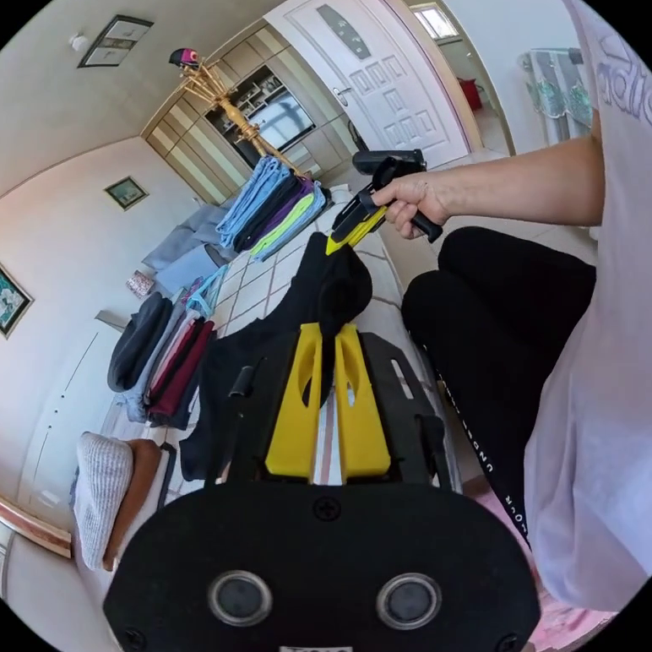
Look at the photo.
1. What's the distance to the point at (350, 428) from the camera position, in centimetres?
7.3 centimetres.
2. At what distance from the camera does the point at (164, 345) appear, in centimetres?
65.9 centimetres.
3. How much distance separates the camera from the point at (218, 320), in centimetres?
101.4 centimetres.
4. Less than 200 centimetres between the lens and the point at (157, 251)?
No.
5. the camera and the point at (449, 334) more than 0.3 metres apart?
Yes.
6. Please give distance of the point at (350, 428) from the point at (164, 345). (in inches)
31.1 inches.
